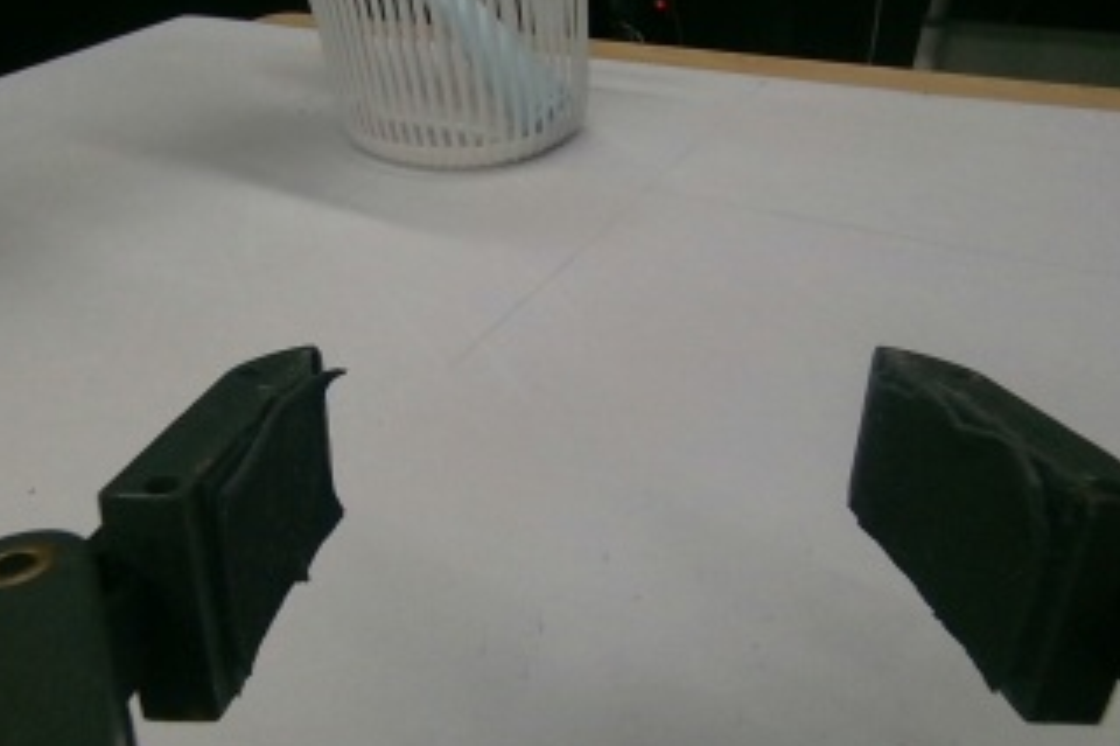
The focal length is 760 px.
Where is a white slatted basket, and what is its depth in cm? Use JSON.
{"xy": [453, 29], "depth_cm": 29.8}
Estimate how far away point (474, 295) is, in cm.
26.2
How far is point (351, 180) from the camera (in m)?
0.35
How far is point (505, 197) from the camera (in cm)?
32.0
